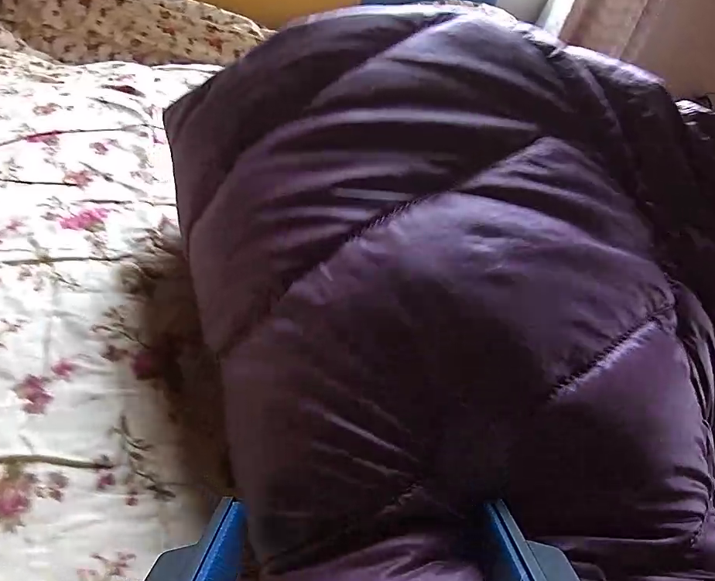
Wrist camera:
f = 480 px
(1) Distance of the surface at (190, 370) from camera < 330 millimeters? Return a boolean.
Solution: True
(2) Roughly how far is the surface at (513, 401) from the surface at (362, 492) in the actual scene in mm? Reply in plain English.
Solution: It comes to 42 millimeters.
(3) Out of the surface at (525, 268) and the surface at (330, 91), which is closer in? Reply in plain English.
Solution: It's the surface at (525, 268).
